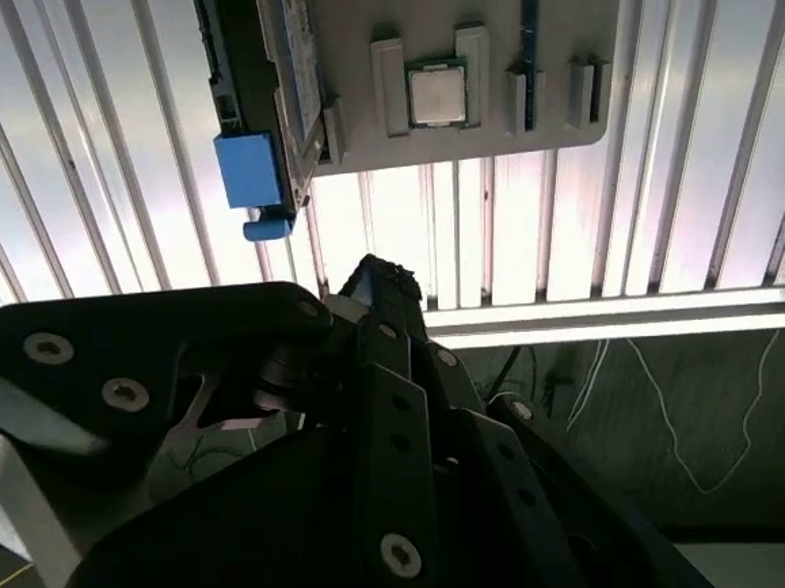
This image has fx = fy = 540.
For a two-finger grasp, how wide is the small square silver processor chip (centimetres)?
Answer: around 3.1 cm
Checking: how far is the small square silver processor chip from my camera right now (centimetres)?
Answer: around 31.0 cm
